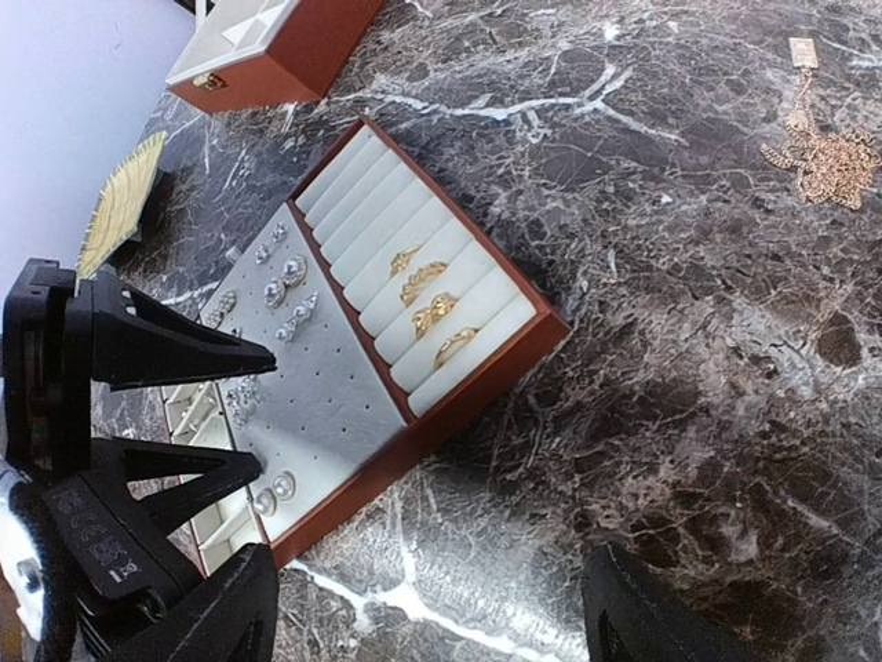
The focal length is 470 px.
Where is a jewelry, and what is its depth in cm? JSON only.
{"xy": [433, 269], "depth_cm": 17.3}
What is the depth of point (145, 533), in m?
0.080
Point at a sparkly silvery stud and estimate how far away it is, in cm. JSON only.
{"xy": [283, 486], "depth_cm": 18.1}
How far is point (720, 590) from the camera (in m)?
0.108
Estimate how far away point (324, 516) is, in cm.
17.8
